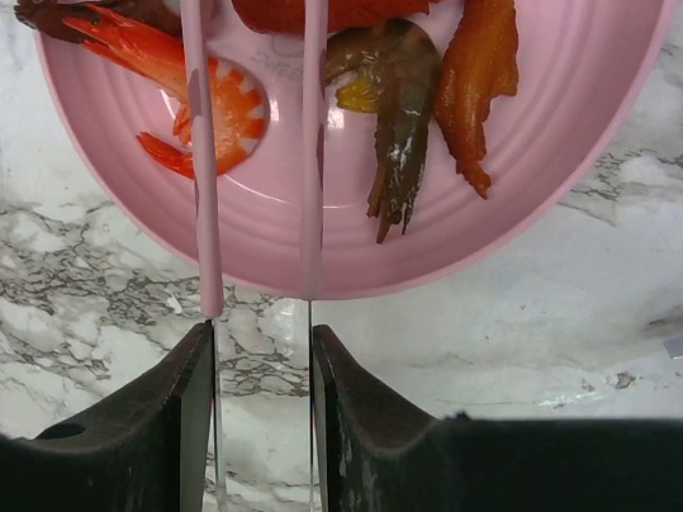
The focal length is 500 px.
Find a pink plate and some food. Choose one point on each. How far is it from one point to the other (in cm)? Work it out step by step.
Pink plate: at (592, 19), depth ≈ 14.8 cm
Food: at (479, 71), depth ≈ 15.0 cm
Difference in the image plane ≈ 3.7 cm
Depth difference = 15.0 - 14.8 = 0.2 cm
Total distance = sqrt(difference in the image plane^2 + depth difference^2) = sqrt(3.7^2 + 0.2^2) = 3.7 cm
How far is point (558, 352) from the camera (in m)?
0.19
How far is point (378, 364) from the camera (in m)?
0.21
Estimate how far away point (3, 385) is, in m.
0.27
